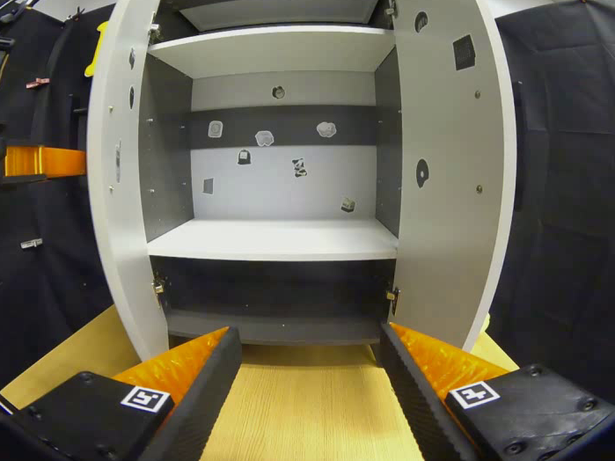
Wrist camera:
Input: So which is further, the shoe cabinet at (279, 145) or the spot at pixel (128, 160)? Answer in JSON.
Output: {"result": "shoe cabinet at (279, 145)"}
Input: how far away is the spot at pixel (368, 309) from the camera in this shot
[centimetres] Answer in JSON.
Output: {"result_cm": 63.3}
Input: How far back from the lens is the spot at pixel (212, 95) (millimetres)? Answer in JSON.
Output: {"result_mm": 633}
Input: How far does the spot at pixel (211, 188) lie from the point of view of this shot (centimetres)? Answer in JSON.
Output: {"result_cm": 71.2}
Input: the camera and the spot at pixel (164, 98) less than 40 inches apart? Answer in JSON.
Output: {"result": true}
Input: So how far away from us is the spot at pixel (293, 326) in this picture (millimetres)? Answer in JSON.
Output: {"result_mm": 572}
